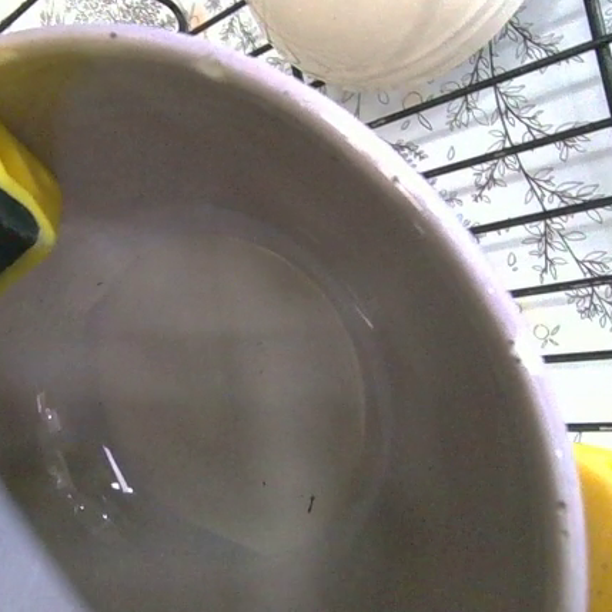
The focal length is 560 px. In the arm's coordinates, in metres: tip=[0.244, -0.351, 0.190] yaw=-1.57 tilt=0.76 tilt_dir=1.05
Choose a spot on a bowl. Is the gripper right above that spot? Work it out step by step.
Bowl: pixel (260, 395)
Going straight down, the gripper lands at: (327, 429)
Offset right in the image ≈ -0.015 m
Offset up in the image ≈ 0.005 m
Image right, in the arm's axes = (cos(yaw), sin(yaw)) = (cos(-1.57), sin(-1.57)) = (0.001, -1.000)
Image up, in the arm's axes = (-sin(yaw), cos(yaw)) = (1.000, 0.001)
Move = offset right · image right + offset up · image up = -0.015 · (0.001, -1.000) + 0.005 · (1.000, 0.001) = (0.005, 0.015) m
Target = tip + move = (0.244, -0.351) + (0.005, 0.015) = (0.249, -0.336) m
Distance to move = √(0.005² + 0.015²) = 0.016 m
Lined up (within 0.02 m)? 0.016 < 0.02, so yes
